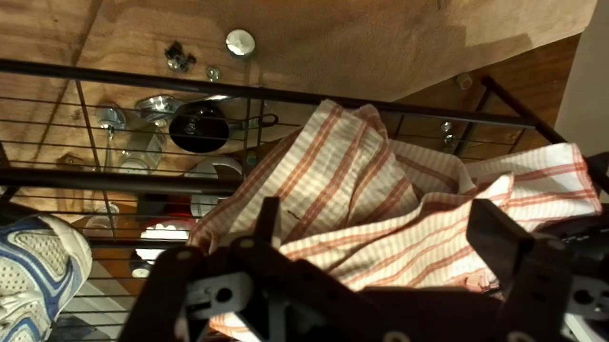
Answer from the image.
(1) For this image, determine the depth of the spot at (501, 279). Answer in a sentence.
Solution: The distance from the camera to the spot at (501, 279) comes out to 13.2 centimeters.
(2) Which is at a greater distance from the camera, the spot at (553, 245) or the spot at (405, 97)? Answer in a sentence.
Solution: In terms of distance to the camera, between the spot at (553, 245) and the spot at (405, 97) the larger belongs to the spot at (405, 97).
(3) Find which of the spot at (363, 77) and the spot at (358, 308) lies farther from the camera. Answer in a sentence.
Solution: In terms of distance to the camera, between the spot at (363, 77) and the spot at (358, 308) the larger belongs to the spot at (363, 77).
